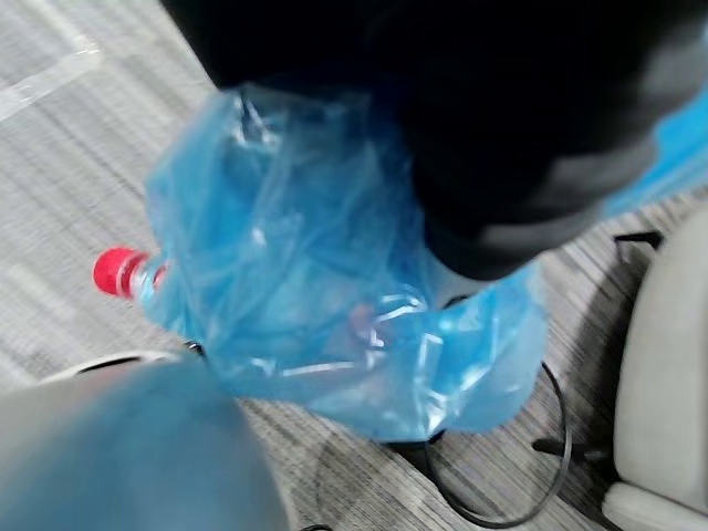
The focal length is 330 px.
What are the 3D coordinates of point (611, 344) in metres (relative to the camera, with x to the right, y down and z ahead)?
(0.617, 0.175, 0.839)

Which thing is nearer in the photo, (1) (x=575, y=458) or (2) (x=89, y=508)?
(2) (x=89, y=508)

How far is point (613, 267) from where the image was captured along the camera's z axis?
2.972ft

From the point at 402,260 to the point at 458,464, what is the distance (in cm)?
69.0

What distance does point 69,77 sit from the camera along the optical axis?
517 mm

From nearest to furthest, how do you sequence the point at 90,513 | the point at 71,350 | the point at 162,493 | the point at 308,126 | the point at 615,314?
1. the point at 308,126
2. the point at 90,513
3. the point at 162,493
4. the point at 71,350
5. the point at 615,314

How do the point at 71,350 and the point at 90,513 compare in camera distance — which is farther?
the point at 71,350

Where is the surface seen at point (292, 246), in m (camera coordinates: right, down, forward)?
(-0.015, -0.006, 0.070)

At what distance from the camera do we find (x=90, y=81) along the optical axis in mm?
527

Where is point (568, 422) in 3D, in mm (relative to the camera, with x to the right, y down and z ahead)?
(447, 324, 737)

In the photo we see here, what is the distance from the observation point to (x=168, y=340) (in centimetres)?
49.4

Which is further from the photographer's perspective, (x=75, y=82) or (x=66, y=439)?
(x=75, y=82)

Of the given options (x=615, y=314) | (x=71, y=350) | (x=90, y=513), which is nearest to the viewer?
(x=90, y=513)

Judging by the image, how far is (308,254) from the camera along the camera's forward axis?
0.231 feet

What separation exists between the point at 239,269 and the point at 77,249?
0.558m

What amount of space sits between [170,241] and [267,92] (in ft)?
0.126

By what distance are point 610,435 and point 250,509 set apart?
927mm

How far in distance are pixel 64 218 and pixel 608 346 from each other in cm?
112.9

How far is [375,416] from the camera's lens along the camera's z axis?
3.17 inches

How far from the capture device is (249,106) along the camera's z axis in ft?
0.210

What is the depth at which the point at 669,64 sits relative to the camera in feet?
0.116

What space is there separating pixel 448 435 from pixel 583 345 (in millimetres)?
422

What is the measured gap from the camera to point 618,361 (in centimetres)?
83.8
